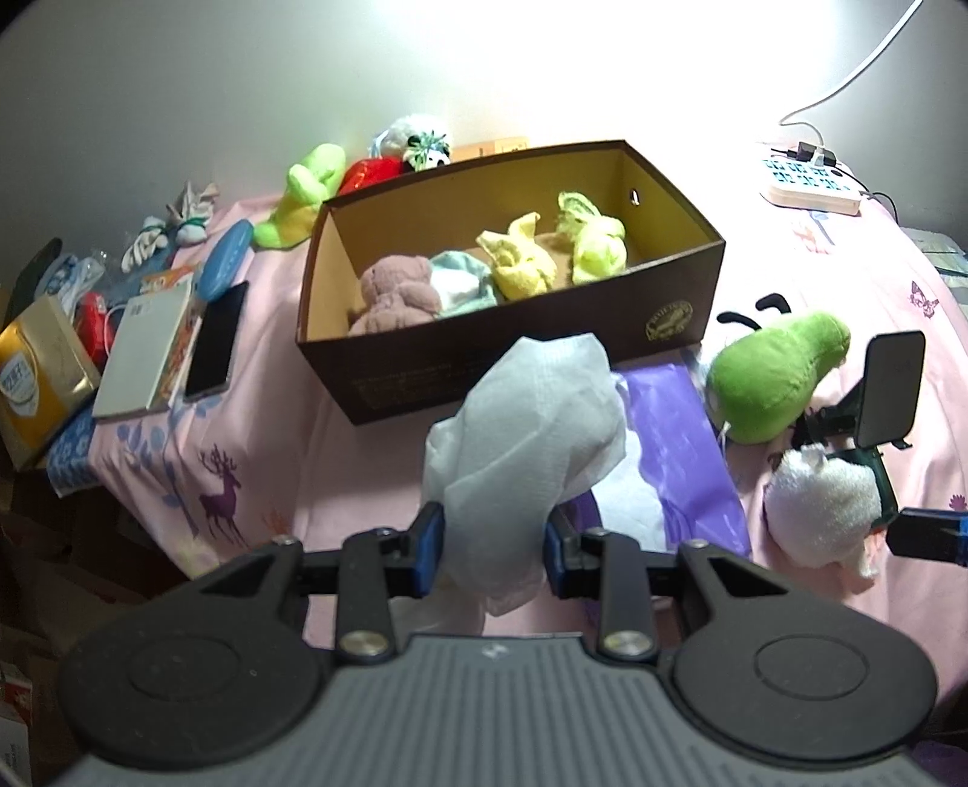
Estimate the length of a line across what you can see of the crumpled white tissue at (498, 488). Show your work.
Actual size ≈ 9.1 cm
Endpoints: (444, 575), (594, 336)
Size in pixels = sqrt((594 - 444)^2 + (575 - 336)^2) = 282 px
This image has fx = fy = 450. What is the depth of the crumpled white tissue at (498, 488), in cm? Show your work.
Distance = focal length * actual size / size in pixels = 450 * 9.1 / 282 = 14.5 cm
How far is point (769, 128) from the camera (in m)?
0.566
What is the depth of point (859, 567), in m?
0.231
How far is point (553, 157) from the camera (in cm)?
41.3
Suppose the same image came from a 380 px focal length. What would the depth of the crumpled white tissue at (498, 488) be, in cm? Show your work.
Distance = focal length * actual size / size in pixels = 380 * 9.1 / 282 = 12.3 cm
